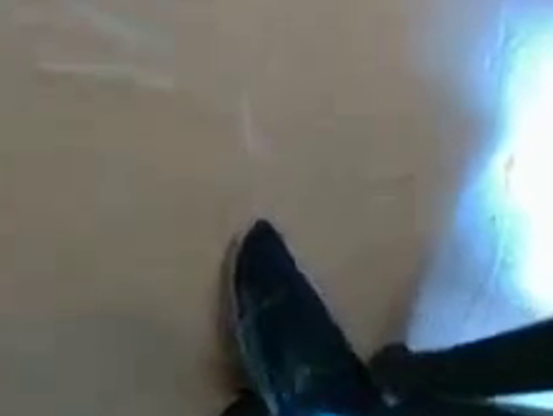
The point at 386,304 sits 13.3 cm from the camera.
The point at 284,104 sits 11.1 cm from the camera.
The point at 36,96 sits 9.1 cm from the camera.
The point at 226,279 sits 11.2 cm from the camera.
